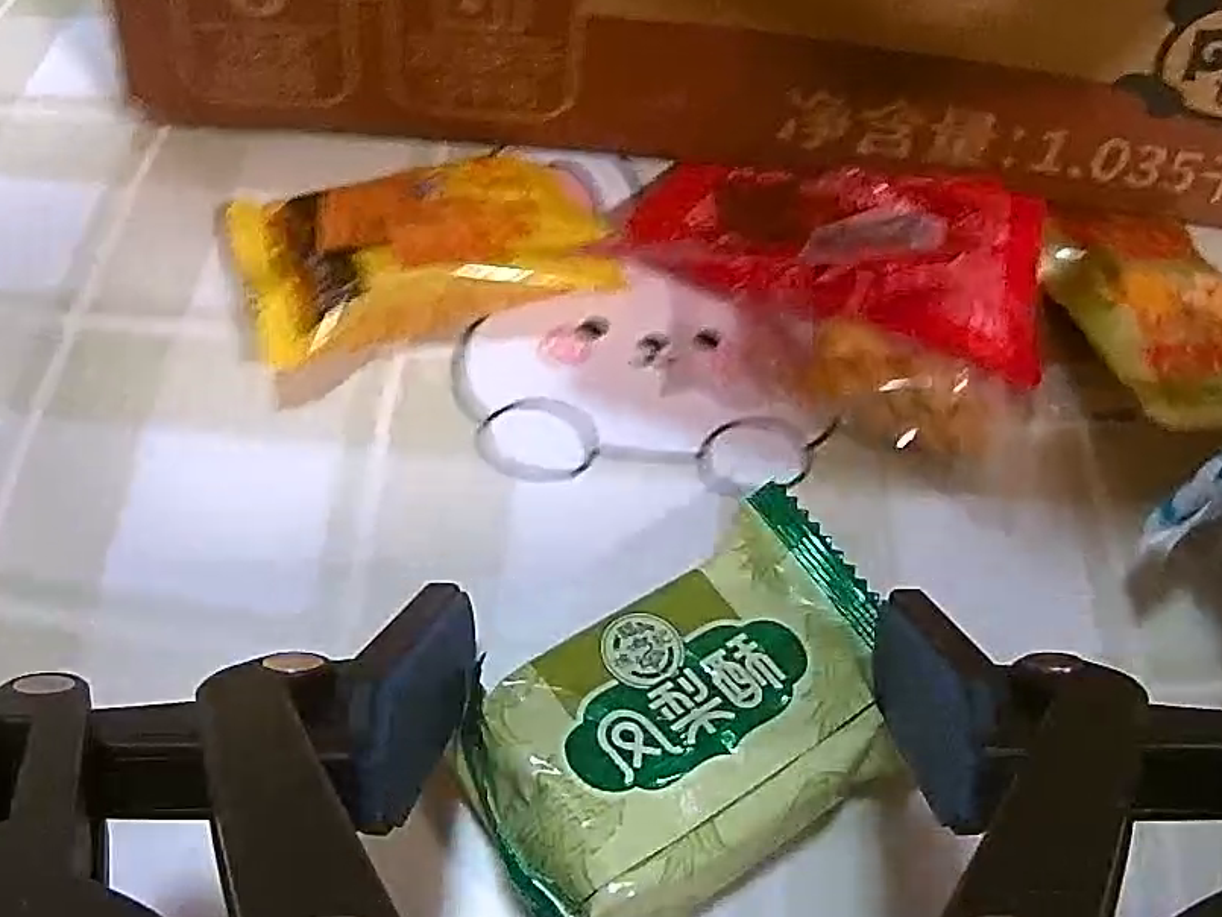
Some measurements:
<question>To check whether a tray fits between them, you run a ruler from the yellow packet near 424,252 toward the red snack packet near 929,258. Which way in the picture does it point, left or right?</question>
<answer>Right.</answer>
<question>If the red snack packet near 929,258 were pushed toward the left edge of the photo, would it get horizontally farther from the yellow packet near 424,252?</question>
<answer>No.</answer>
